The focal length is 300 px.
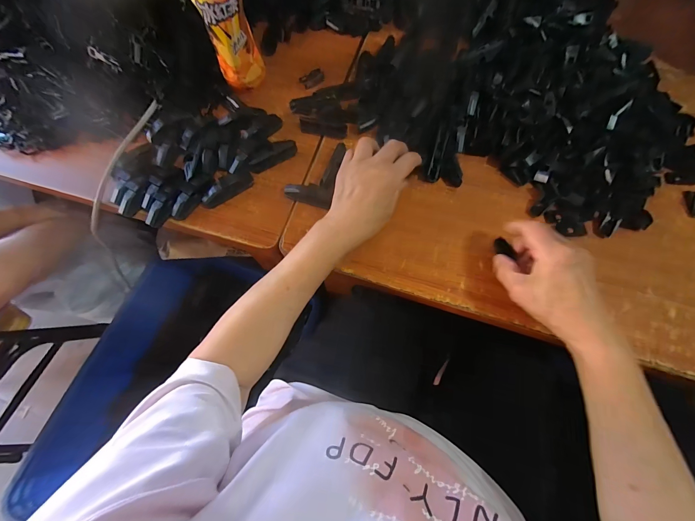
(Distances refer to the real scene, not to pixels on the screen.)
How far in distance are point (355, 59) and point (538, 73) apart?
0.932ft

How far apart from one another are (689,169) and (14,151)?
1.016m

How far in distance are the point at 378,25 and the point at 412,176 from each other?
1.048 ft

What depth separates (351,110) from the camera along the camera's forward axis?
0.462 meters

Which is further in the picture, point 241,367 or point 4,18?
point 4,18

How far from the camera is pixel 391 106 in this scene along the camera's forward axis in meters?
0.446

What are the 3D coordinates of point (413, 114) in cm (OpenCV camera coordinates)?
(9.5, -21.0, 43.6)

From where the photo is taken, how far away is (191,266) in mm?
803

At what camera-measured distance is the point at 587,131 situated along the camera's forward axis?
40.2cm

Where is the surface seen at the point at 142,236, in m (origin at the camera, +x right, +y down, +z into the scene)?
(-0.616, -0.073, 0.909)

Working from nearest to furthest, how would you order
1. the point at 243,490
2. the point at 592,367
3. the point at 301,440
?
the point at 243,490 < the point at 301,440 < the point at 592,367

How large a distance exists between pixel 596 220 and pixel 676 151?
17.7cm

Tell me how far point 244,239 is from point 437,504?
0.349 metres

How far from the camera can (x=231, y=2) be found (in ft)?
1.267

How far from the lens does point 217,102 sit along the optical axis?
0.492m

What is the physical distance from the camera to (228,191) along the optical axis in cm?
42.0

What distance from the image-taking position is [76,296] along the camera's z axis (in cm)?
78.9

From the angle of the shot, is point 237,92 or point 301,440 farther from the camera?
point 237,92

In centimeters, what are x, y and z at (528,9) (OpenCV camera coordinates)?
(30.0, -41.7, 50.2)

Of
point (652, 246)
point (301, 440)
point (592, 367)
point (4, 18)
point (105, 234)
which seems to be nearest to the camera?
point (301, 440)

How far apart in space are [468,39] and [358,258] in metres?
0.440

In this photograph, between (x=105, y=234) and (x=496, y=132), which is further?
(x=105, y=234)

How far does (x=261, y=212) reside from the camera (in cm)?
41.8
